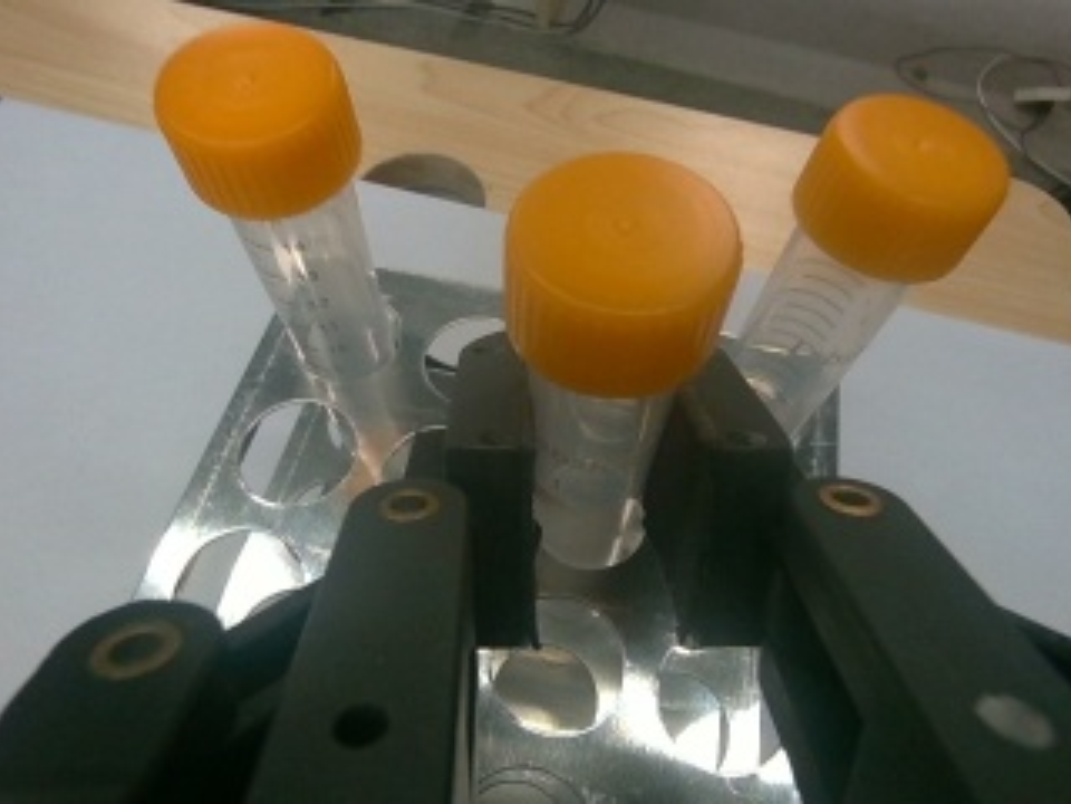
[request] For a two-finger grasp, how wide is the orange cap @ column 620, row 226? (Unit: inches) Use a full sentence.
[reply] To fit around the orange cap @ column 620, row 226, the fingers should spread 0.7 in.
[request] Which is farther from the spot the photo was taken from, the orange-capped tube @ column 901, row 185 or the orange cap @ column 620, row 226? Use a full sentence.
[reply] Between the orange-capped tube @ column 901, row 185 and the orange cap @ column 620, row 226, the greater distance from the camera belongs to the orange-capped tube.
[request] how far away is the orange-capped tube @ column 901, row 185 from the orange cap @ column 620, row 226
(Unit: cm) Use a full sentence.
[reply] The Euclidean distance from the orange cap @ column 620, row 226 to the orange-capped tube @ column 901, row 185 measures 4.1 cm.
